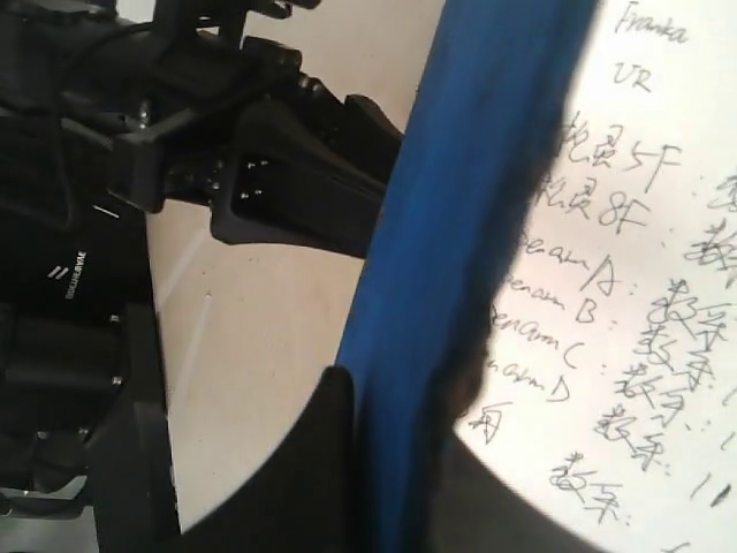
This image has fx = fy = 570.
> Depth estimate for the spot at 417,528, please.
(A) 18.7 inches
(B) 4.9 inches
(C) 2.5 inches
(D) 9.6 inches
(C)
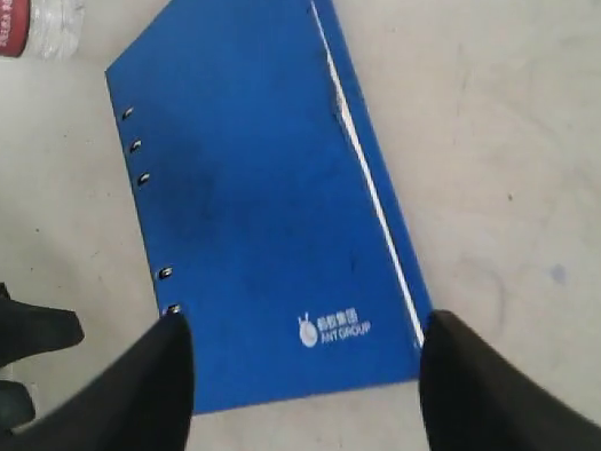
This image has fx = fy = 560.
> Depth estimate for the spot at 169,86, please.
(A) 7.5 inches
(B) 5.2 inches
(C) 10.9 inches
(C)
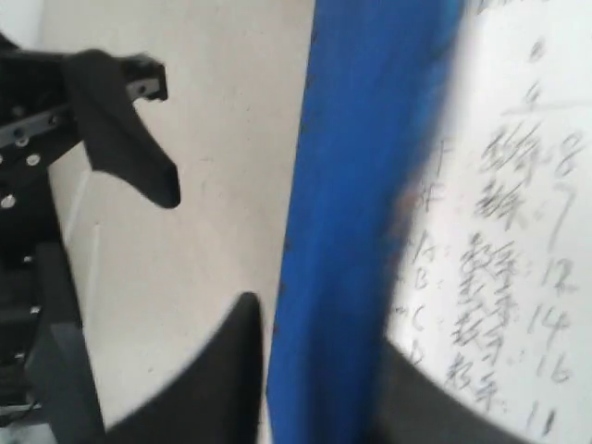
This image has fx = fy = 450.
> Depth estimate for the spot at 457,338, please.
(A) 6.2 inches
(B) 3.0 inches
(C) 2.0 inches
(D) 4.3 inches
(A)
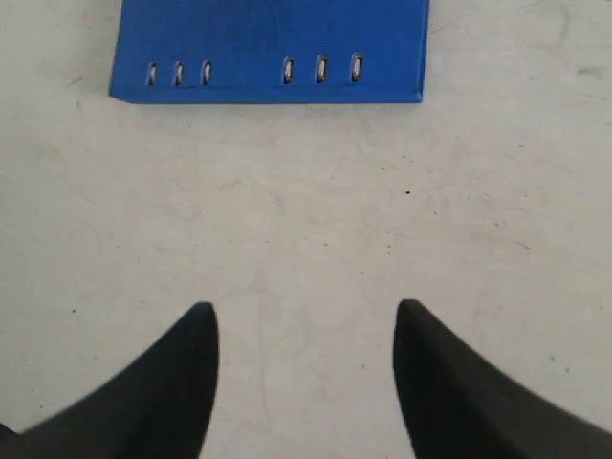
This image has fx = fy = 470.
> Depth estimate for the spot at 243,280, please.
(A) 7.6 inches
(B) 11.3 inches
(B)
